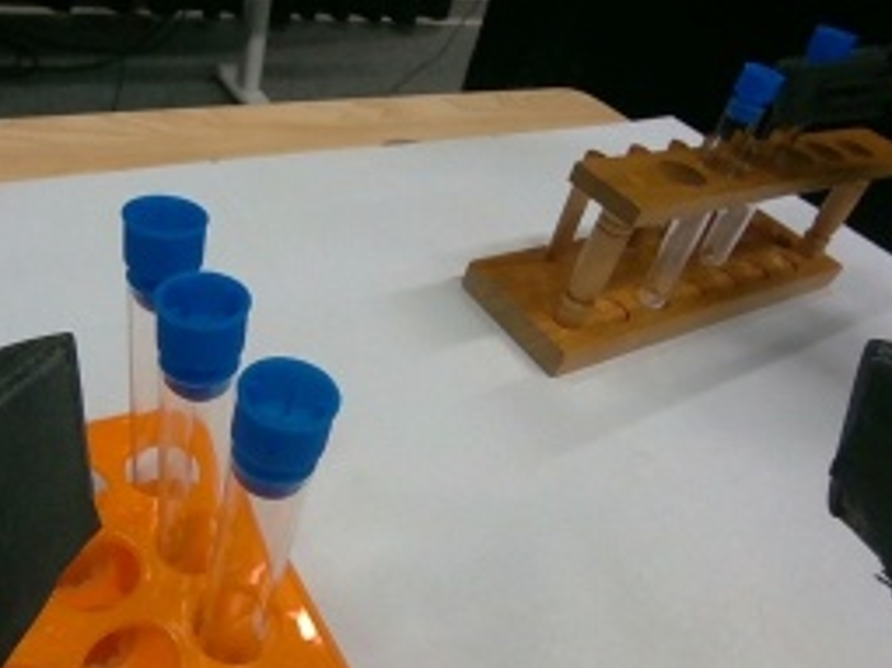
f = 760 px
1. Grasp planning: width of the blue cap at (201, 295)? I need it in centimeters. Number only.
1.4
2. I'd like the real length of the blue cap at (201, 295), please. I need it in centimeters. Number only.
2.3
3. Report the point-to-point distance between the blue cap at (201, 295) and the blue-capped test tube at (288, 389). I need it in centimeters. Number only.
2.7
